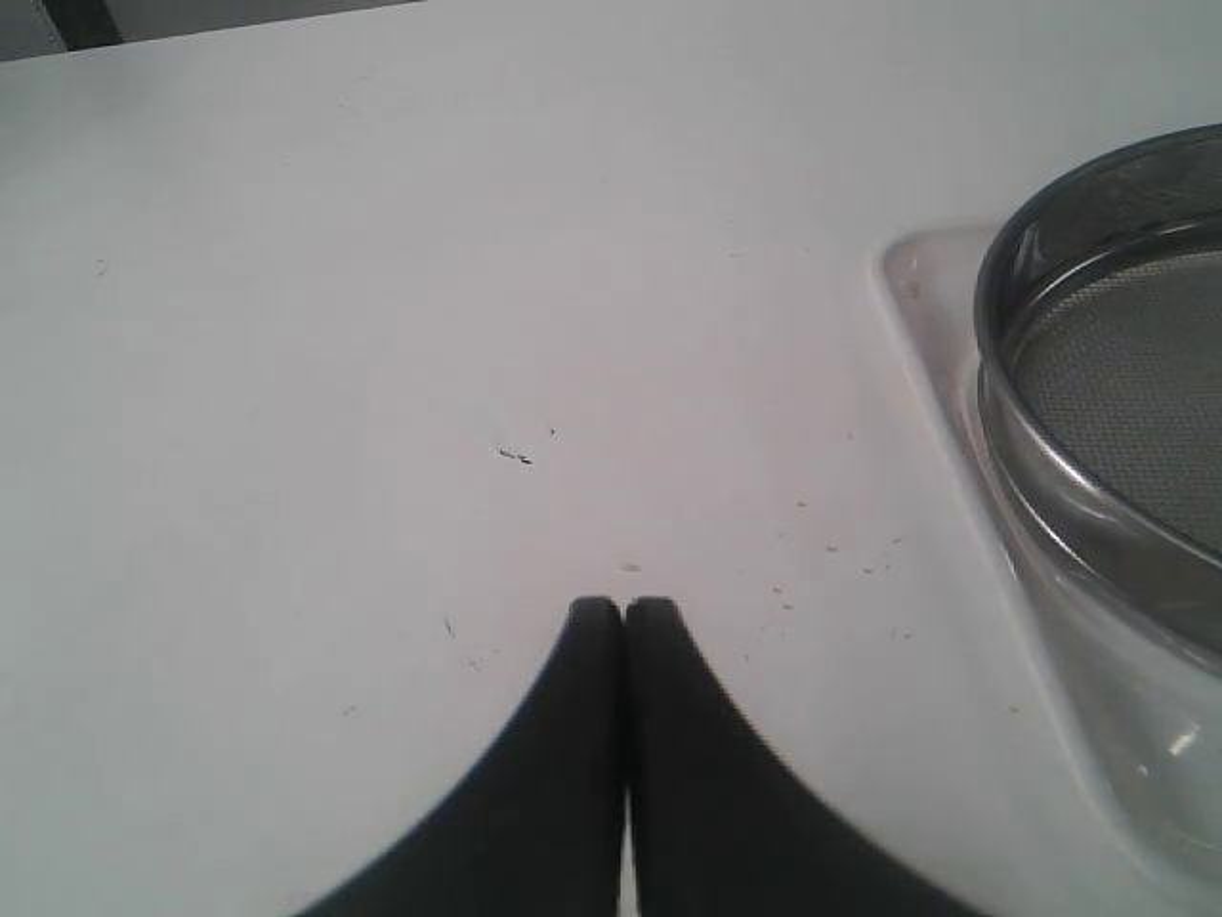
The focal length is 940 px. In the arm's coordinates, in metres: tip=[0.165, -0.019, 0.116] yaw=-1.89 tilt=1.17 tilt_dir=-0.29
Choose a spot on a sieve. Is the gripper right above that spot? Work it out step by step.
Sieve: pixel (1100, 277)
Where the gripper would land: below the image
Gap right in the image ≈ 0.165 m
Gap up in the image ≈ 0.212 m
Image right, in the arm's axes = (cos(yaw), sin(yaw)) = (cos(-1.89), sin(-1.89)) = (-0.314, -0.949)
Image up, in the arm's axes = (-sin(yaw), cos(yaw)) = (0.949, -0.314)
Move = gap right * image right + gap up * image up = 0.165 * (-0.314, -0.949) + 0.212 * (0.949, -0.314) = (0.149, -0.223) m
Goal = tip + move = (0.165, -0.019) + (0.149, -0.223) = (0.314, -0.242) m
Length of the move = sqrt(0.149^2 + (-0.223)^2) = 0.268 m
Lined up (within 0.02 m)? 0.268 >= 0.02, so no
